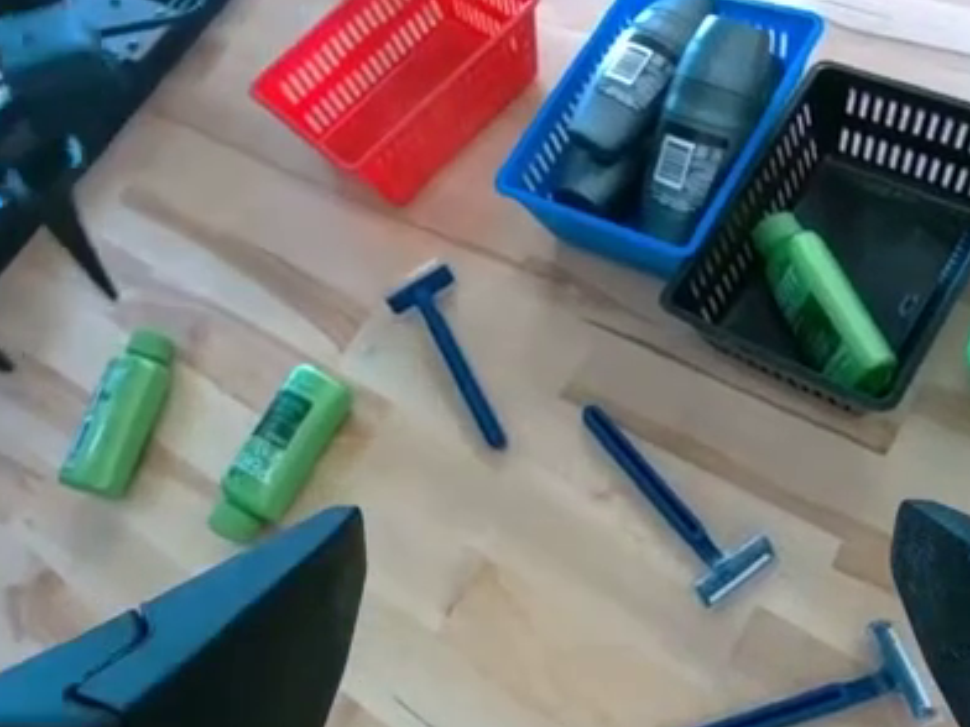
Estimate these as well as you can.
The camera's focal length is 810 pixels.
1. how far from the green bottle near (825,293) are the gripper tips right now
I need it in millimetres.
around 280 mm
